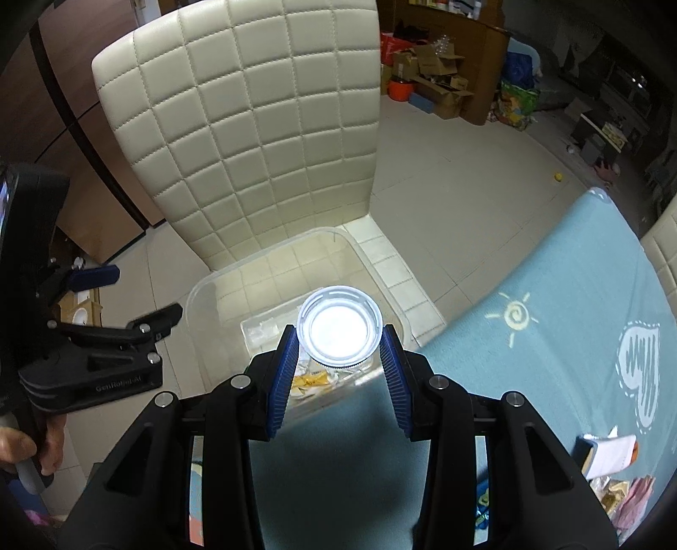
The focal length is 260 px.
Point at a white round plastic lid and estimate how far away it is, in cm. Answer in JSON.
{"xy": [337, 330], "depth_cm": 13.1}
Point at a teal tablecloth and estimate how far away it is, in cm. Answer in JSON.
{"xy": [551, 338], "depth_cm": 15.0}
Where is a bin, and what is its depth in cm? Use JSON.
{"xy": [204, 296], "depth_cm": 34.8}
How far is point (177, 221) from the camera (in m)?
0.366
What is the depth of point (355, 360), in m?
0.120
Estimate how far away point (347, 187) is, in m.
0.483
